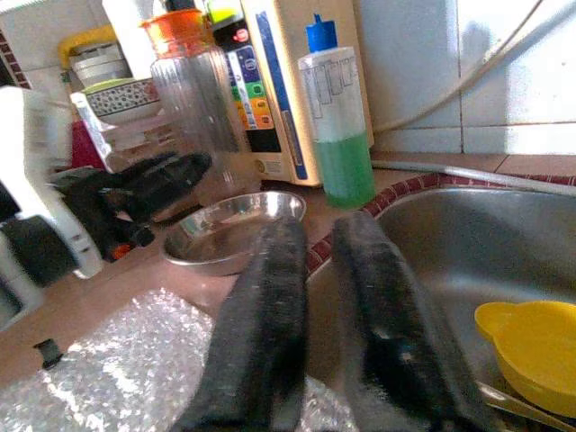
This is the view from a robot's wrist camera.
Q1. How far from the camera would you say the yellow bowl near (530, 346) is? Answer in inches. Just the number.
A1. 12

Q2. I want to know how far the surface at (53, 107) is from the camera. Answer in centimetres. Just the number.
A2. 22

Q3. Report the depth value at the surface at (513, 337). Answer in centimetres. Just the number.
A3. 33

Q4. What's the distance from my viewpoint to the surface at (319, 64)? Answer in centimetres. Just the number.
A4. 36

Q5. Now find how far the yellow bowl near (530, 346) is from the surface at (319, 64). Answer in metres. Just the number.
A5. 0.33

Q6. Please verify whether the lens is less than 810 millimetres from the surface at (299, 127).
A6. yes

